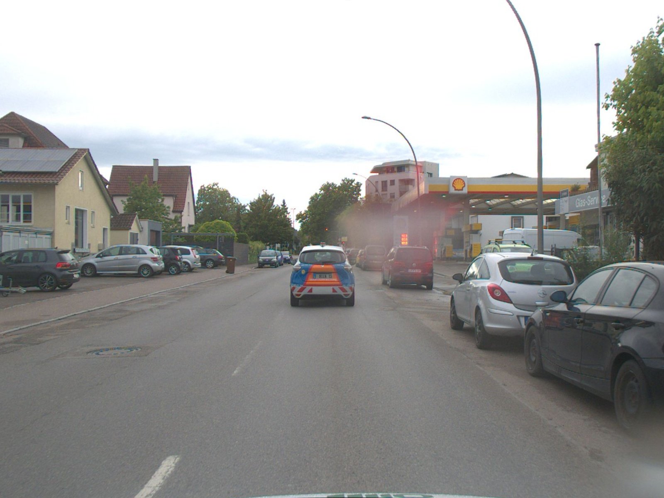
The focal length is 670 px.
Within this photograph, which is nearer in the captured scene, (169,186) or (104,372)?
(104,372)

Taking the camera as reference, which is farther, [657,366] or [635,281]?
[635,281]

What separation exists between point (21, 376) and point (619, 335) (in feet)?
22.9

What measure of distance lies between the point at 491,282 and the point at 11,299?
15438 millimetres

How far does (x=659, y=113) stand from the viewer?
12709 mm

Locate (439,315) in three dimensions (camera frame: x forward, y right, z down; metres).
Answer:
(15.29, 2.46, 1.46)

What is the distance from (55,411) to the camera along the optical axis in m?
6.49

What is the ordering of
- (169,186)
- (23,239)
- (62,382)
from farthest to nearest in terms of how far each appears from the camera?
(169,186)
(23,239)
(62,382)

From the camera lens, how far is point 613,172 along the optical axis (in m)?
13.9

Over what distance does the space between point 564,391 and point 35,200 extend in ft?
103

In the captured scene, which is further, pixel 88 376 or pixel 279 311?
pixel 279 311

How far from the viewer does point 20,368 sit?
353 inches

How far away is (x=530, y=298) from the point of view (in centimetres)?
990

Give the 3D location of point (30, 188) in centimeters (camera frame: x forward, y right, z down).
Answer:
(3318, -1481, -285)

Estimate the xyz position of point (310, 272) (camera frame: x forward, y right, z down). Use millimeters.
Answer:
(16920, -537, 551)

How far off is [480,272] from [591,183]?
38.5m

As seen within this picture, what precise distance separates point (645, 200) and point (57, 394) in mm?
10512

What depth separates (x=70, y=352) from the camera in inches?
408

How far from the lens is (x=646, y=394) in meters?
5.44

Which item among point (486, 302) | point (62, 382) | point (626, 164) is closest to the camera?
point (62, 382)

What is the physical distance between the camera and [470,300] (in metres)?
11.4

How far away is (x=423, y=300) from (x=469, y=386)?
41.6ft

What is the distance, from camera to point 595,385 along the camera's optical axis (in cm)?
639
